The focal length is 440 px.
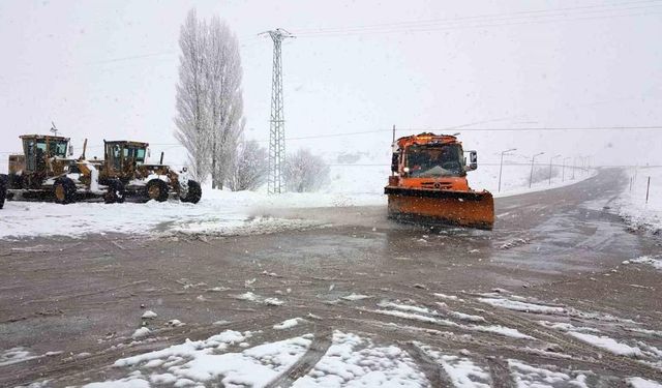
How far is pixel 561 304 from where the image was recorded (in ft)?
16.6

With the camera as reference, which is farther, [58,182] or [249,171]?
[249,171]

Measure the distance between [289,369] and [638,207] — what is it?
23893mm

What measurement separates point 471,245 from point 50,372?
7619mm

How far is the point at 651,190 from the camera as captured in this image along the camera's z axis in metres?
41.6

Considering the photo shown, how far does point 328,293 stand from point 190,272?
2206 millimetres

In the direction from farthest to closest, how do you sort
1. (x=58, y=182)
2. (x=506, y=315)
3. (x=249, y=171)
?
(x=249, y=171) > (x=58, y=182) > (x=506, y=315)

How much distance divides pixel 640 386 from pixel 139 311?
442 cm

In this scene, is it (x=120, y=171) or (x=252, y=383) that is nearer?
(x=252, y=383)

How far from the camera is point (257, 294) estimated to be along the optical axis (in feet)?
17.3

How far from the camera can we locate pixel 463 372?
3.27m

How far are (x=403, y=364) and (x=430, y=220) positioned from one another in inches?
339

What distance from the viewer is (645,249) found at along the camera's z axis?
9.10 m

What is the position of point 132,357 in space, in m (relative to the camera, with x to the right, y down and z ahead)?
(-1.54, 1.27, 3.46)

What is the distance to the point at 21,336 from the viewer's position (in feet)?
12.7

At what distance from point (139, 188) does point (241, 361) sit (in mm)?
14888

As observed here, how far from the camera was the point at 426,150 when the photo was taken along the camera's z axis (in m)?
12.7

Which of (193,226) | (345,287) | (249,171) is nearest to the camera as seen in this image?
(345,287)

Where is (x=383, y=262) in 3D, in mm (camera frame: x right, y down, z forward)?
(852, 1113, 7254)

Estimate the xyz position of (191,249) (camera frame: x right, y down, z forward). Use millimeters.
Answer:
(-2531, 1016, 8094)

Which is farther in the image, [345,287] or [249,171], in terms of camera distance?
[249,171]

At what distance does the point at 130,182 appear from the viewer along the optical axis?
16.8 m

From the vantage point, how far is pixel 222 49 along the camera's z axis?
1127 inches
